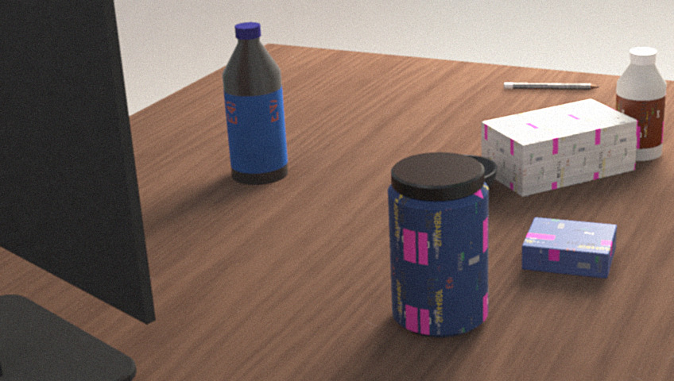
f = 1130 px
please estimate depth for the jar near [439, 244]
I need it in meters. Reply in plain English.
The distance from the camera to the jar near [439, 244] comes out to 0.96 meters.

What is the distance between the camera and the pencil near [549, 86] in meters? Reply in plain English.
The distance from the camera to the pencil near [549, 86] comes out to 1.61 meters.

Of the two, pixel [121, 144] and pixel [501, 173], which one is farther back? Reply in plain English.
In this photo, of pixel [121, 144] and pixel [501, 173], the more distant one is pixel [501, 173].

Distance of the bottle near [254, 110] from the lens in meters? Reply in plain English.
The camera is separated from the bottle near [254, 110] by 1.31 meters.

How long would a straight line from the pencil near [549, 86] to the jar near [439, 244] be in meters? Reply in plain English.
The real-world distance between the pencil near [549, 86] and the jar near [439, 244] is approximately 0.72 meters.

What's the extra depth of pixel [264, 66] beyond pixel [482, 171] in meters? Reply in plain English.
The range offset of pixel [264, 66] beyond pixel [482, 171] is 0.33 meters.

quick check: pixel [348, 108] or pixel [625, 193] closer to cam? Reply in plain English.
Of the two, pixel [348, 108] and pixel [625, 193], the one nearest the camera is pixel [625, 193].

